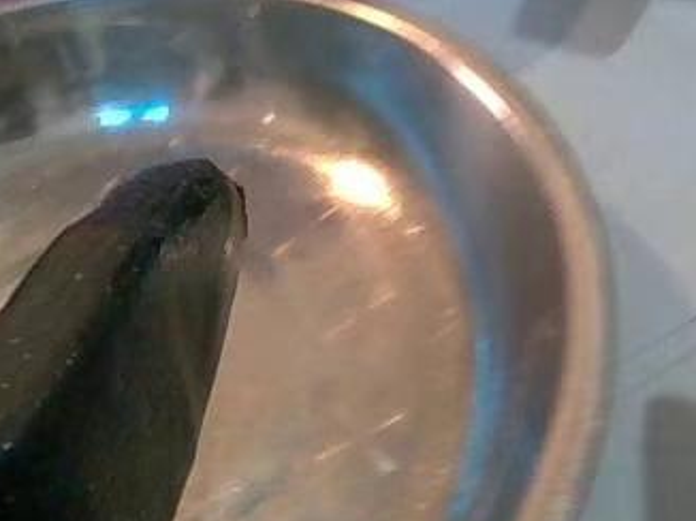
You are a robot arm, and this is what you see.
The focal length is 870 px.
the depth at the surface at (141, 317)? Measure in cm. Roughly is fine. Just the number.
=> 7
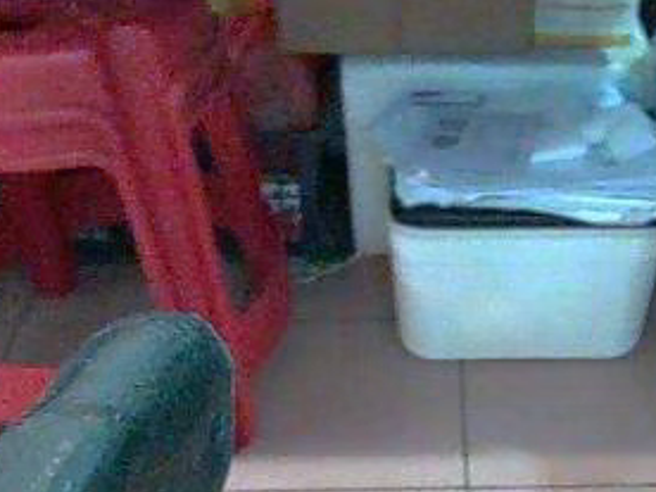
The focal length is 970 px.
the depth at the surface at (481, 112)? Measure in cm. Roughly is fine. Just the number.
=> 109
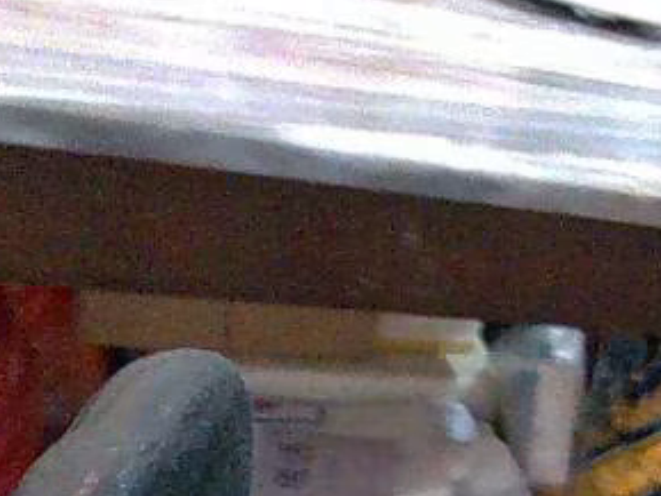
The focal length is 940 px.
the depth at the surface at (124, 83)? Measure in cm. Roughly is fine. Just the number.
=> 39
